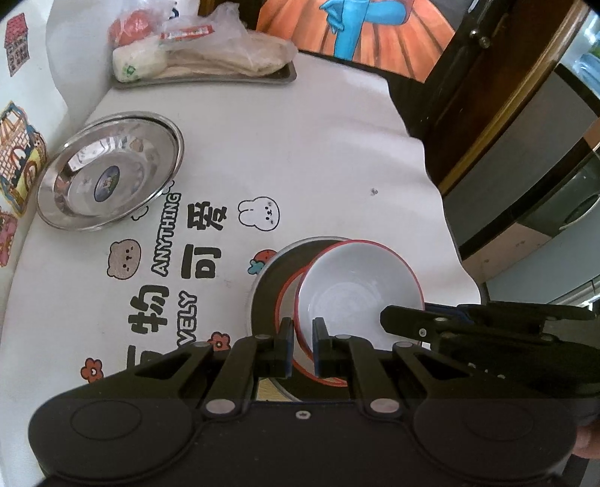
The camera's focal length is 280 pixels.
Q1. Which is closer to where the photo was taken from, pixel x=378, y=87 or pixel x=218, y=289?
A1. pixel x=218, y=289

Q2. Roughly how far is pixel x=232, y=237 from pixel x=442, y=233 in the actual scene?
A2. 0.250 metres

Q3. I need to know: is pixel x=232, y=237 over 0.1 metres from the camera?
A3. yes

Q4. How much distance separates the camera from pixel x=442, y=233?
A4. 0.320 metres

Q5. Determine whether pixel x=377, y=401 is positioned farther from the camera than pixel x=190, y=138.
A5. no

